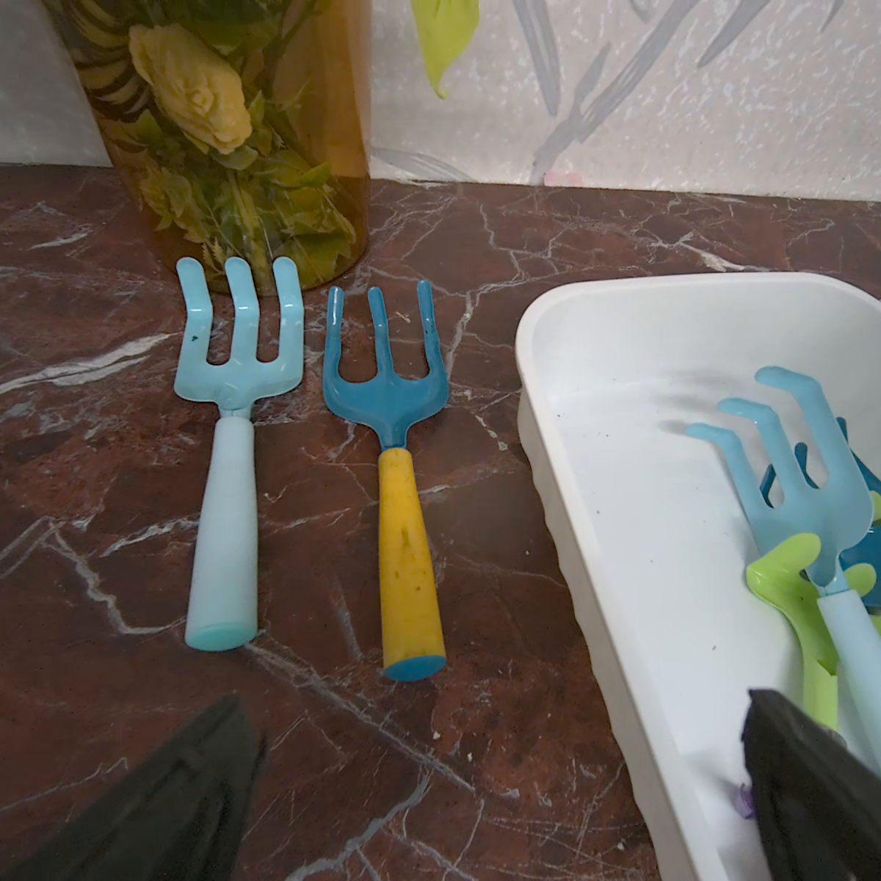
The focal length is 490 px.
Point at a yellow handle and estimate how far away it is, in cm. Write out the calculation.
Pixel: (413, 647)
Opposite edges: (402, 449), (415, 680)
Span in the image = √((415 - 402)² + (680 - 449)²) = 231 px
Physical span ≈ 10.1 cm
Distance from the camera = focal length × physical span / span in the image = 490 × 10.1 / 231 = 21.4 cm
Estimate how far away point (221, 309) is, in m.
0.307
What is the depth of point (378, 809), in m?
0.185
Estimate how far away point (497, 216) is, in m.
0.413
